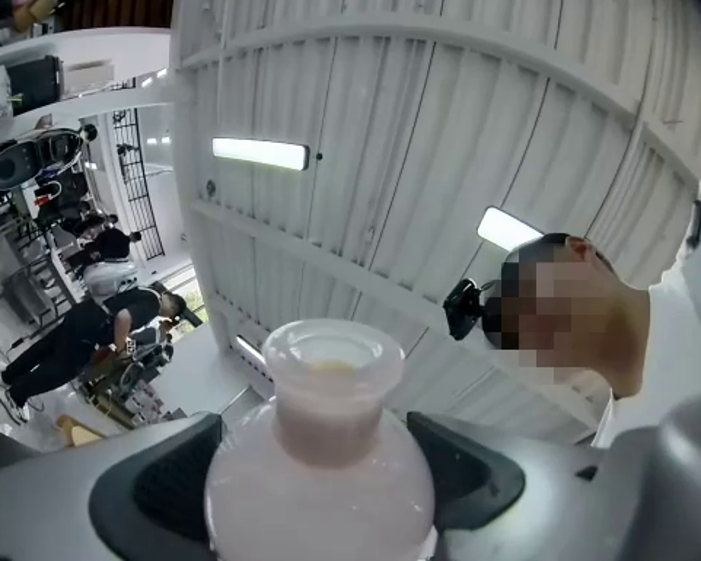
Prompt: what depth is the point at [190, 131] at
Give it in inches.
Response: Approximately 87.6 inches

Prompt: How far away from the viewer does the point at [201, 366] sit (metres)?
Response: Approximately 4.251 metres

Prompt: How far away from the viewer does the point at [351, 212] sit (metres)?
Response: Approximately 1.895 metres

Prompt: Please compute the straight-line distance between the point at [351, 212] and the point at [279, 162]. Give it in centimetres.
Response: Approximately 71.9 centimetres

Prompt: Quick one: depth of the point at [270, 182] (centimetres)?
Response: Approximately 212.9 centimetres

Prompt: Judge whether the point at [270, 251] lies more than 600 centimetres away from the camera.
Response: Nope

